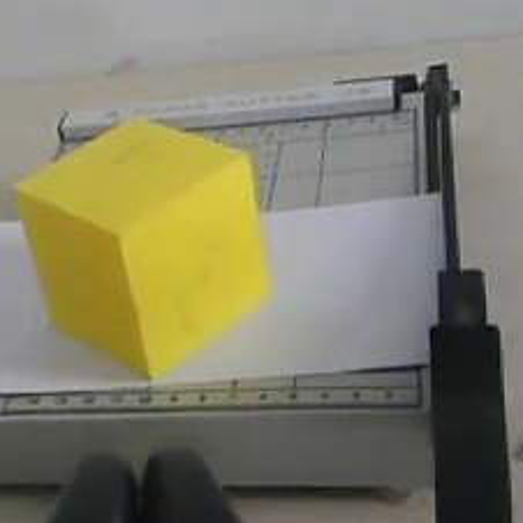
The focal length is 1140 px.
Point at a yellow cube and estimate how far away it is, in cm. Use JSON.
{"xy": [144, 218], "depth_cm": 36.9}
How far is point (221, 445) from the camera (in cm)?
38.0
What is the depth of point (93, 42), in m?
0.716
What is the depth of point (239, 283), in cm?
40.7
